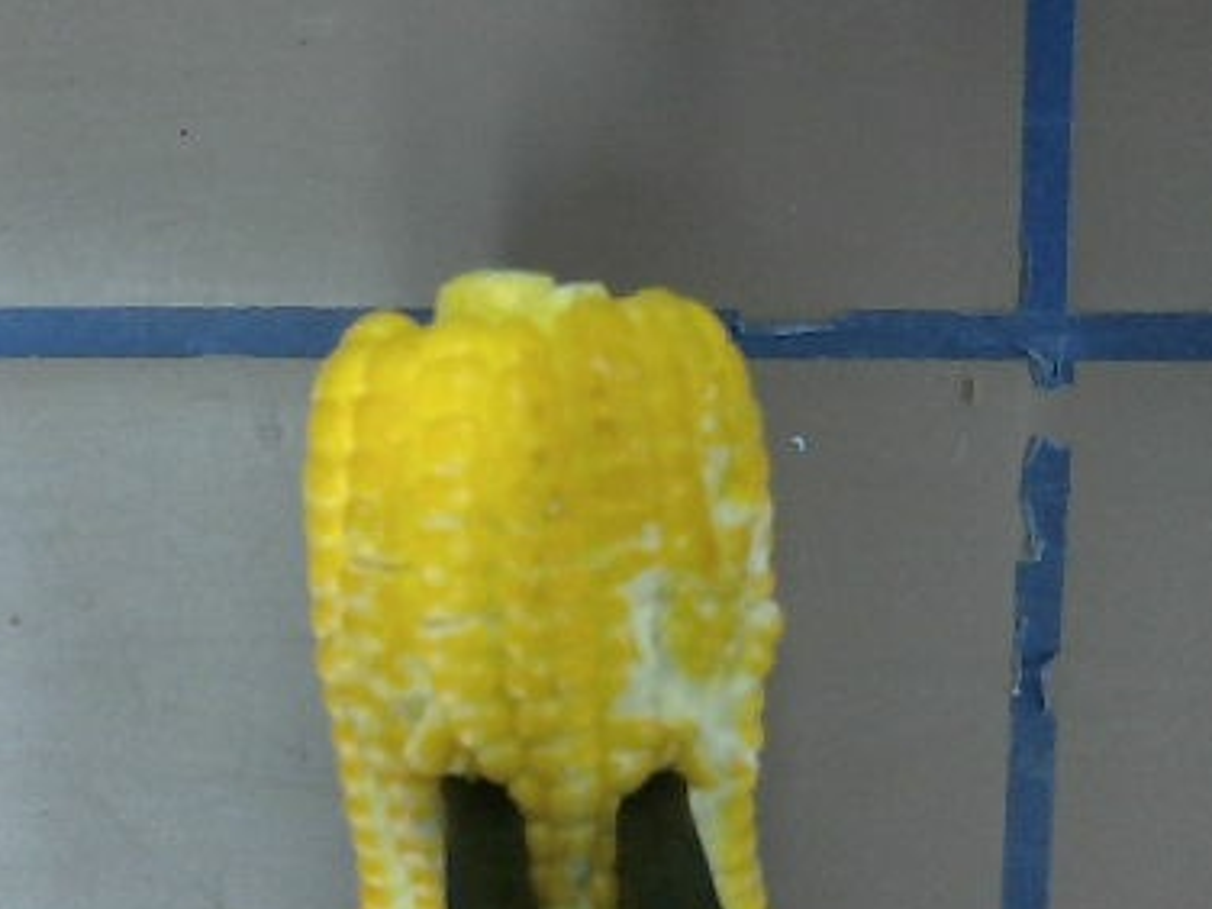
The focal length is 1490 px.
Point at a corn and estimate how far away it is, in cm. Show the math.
Location: (539, 472)
Endpoints: (325, 702), (766, 671)
Size in the image = sqrt((766 - 325)^2 + (702 - 671)^2) = 442 px
True size ≈ 4.9 cm
Depth = focal length * true size / size in the image = 1490 * 4.9 / 442 = 16.5 cm
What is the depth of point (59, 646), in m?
0.303
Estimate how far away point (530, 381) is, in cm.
16.1
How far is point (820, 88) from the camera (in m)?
0.299
